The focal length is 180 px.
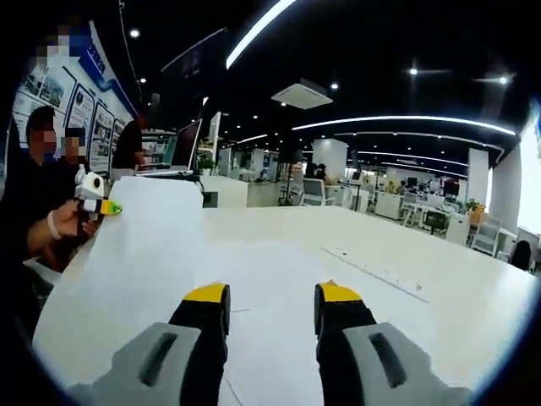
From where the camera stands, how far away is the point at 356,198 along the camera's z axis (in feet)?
11.371

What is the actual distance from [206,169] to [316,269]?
10.605 feet

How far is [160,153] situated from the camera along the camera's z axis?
3.676 meters

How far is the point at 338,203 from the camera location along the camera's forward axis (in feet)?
11.445

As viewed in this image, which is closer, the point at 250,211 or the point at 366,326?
the point at 366,326

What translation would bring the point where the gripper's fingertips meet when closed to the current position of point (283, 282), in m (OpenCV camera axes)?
(0.008, 0.071, 0.143)

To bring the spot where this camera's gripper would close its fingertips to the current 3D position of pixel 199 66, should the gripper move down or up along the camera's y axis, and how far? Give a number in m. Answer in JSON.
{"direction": "up", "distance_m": 0.727}

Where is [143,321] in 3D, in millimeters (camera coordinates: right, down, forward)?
(-148, 134, 131)

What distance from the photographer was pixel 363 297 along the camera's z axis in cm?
23.1

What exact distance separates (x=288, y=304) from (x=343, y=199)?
3.520 m

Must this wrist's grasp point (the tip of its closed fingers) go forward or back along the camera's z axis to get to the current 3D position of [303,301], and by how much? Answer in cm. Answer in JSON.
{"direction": "forward", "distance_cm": 9.8}

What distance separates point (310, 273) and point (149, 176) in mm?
665

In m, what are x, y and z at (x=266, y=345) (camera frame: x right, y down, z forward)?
(-0.005, 0.148, 0.145)

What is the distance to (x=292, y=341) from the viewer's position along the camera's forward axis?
0.500ft

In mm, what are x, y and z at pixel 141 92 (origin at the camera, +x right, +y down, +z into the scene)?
(-3130, -2718, 2751)

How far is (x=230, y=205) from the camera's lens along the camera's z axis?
2.172 metres

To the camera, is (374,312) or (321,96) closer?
(374,312)

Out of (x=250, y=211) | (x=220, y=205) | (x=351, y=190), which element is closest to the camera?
(x=250, y=211)

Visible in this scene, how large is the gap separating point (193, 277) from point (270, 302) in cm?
12.8

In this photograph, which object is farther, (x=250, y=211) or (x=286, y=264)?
(x=250, y=211)

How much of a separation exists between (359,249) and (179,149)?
95.5 cm

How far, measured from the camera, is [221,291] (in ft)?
0.305

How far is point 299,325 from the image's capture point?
0.585 feet

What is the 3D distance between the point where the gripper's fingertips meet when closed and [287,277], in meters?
0.176

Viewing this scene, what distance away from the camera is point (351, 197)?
3499 millimetres

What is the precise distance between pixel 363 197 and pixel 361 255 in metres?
3.924

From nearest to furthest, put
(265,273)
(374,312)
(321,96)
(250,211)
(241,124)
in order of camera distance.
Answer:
(374,312) → (265,273) → (250,211) → (321,96) → (241,124)
